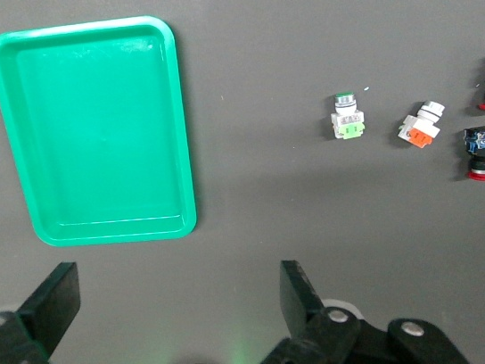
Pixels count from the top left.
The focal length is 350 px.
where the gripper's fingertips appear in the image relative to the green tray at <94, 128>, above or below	below
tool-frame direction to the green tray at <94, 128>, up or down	up
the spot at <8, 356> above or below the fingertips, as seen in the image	below
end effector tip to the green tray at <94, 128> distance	16in
